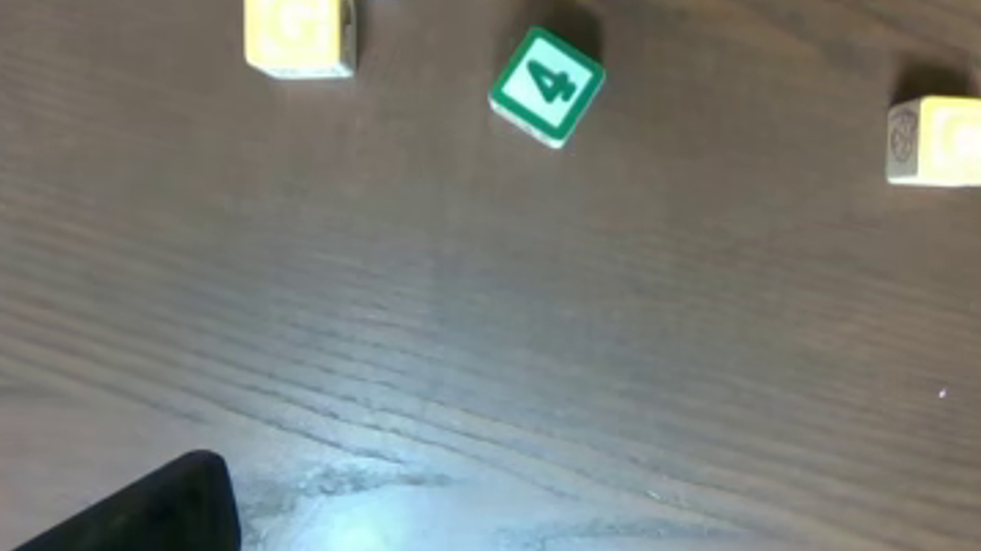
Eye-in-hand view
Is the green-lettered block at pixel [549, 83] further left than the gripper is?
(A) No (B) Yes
(B)
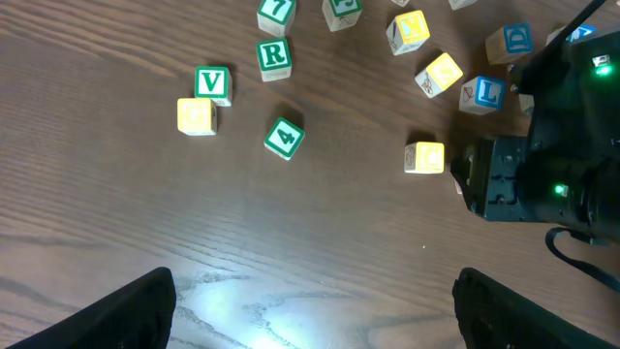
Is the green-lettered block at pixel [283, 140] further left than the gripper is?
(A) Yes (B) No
(A)
